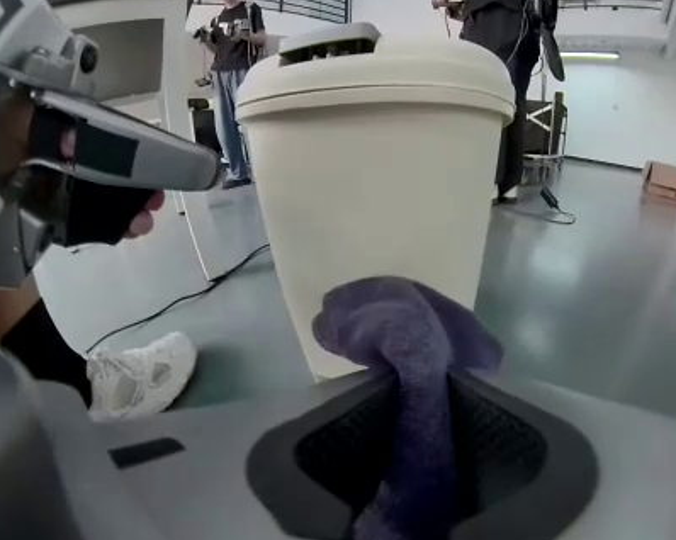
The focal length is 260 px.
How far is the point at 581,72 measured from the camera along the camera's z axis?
2.459 meters

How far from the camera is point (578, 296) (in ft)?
1.448

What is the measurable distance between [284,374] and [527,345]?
0.437 metres

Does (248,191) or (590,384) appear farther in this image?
(248,191)

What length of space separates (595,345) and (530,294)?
7.86 inches

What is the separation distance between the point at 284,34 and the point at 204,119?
248.3 centimetres

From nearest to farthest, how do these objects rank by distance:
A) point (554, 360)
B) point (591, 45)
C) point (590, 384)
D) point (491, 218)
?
1. point (590, 384)
2. point (554, 360)
3. point (491, 218)
4. point (591, 45)

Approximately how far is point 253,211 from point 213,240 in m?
0.758

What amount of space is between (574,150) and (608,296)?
207.41 inches

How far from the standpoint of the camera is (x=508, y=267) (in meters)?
0.614

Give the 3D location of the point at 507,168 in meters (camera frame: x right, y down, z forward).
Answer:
(0.809, -0.501, 1.009)

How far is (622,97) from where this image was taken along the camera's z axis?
80.61 inches

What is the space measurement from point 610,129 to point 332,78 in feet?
19.098

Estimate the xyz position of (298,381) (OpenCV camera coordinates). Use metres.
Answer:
(-0.070, 0.179, 0.420)

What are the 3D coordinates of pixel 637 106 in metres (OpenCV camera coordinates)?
(4.936, -2.850, 1.874)

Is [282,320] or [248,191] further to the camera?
[248,191]

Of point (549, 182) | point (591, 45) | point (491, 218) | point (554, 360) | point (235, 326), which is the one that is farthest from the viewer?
point (591, 45)

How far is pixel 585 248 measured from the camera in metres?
0.612

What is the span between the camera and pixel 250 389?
418 millimetres

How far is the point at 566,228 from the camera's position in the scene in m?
0.770

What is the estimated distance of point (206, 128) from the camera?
3.204 metres

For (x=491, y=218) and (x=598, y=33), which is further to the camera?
(x=598, y=33)

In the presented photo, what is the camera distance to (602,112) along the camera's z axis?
97.71 inches
